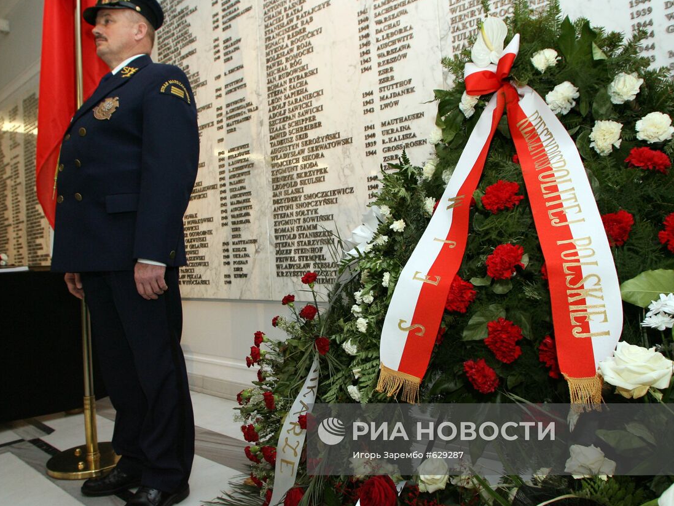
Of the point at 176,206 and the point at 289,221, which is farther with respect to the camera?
the point at 289,221

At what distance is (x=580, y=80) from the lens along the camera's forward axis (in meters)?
1.20

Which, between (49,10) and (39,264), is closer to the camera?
(49,10)

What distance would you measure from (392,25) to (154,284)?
54.1 inches

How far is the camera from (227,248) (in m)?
2.81

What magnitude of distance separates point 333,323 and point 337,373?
164mm

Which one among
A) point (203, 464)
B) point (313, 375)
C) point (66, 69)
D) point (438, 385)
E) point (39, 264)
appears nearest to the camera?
point (438, 385)

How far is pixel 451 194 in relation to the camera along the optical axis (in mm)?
1220

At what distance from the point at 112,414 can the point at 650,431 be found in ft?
8.33

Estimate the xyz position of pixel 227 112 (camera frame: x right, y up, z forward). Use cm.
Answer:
(-59, 75, 278)

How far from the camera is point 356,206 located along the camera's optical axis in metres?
2.17

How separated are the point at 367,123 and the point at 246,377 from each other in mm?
1456

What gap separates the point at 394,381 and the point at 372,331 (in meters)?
0.17

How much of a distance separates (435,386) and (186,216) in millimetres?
2298

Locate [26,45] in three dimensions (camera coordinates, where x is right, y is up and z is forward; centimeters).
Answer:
(-297, 198, 482)

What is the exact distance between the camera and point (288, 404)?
1.46 m

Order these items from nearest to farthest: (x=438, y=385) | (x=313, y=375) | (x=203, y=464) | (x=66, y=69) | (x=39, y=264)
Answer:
(x=438, y=385) < (x=313, y=375) < (x=203, y=464) < (x=66, y=69) < (x=39, y=264)

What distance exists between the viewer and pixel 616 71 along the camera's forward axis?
3.96ft

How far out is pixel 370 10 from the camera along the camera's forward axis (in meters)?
2.14

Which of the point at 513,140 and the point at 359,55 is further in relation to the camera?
the point at 359,55

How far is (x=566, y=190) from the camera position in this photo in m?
1.08

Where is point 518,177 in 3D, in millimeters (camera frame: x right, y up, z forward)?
(401, 166, 1186)

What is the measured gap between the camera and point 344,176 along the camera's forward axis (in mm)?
2215
